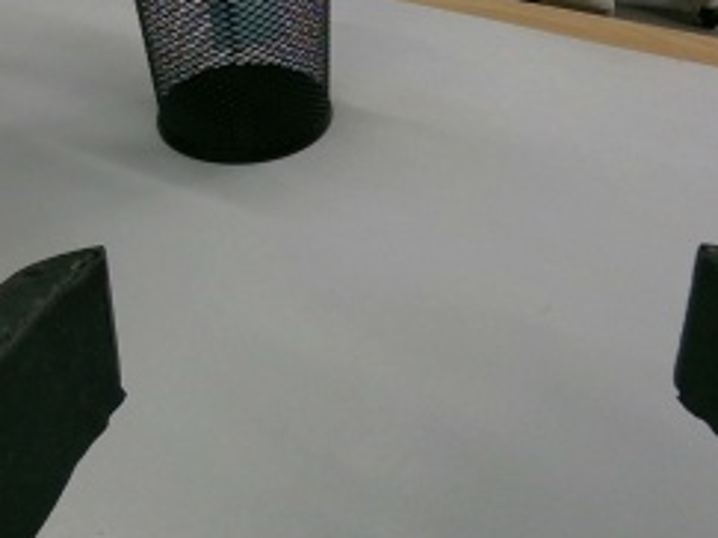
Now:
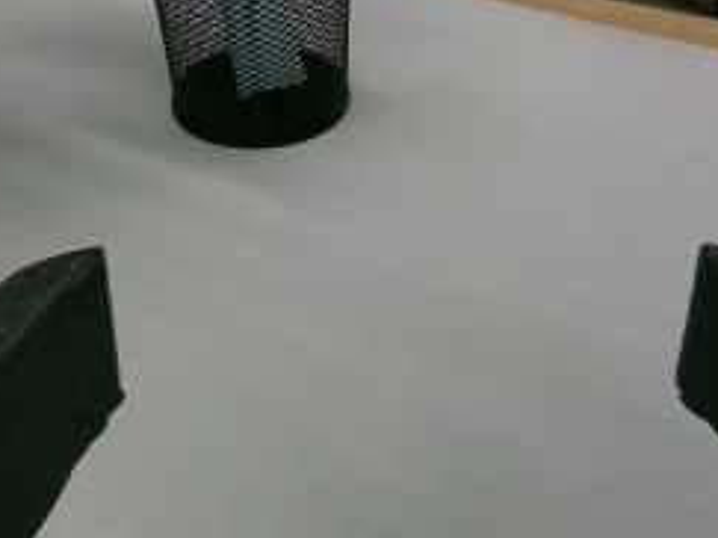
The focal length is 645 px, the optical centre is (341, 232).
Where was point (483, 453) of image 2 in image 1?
[459, 459]
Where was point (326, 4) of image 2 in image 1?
[305, 24]
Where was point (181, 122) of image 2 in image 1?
[166, 139]
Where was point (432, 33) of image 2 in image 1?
[414, 50]
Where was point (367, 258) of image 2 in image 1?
[348, 270]
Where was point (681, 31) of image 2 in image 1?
[658, 44]
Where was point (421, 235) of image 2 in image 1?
[401, 246]
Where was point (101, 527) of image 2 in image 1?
[85, 536]
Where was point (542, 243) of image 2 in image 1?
[519, 254]
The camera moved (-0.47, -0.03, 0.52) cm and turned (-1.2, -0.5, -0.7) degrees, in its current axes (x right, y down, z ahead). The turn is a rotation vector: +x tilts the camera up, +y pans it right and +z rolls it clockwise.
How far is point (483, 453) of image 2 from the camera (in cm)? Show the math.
In image 1: (459, 459)
Lens distortion: small
With the camera's turn undone = (459, 459) rotated by (1.2, 0.5, 0.7) degrees = (461, 446)
Parallax in x = 461 - 483 = -22 px
Pixels from centre = 461 - 341 = 120 px
Depth = (focal length × move right - pixels from centre × move ahead) / parallax = (645 × (-0.47) - 120 × 0.52) / (-22) = (-303.15 - 62.4) / (-22) = -365.55 / (-22) = 16.6 cm
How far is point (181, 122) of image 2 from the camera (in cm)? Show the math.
In image 1: (166, 139)
Lens distortion: small
With the camera's turn undone = (166, 139) rotated by (1.2, 0.5, 0.7) degrees = (173, 123)
Parallax in x = 173 - 181 = -8 px, too small to triangulate
Depth ≈ 28.6 cm
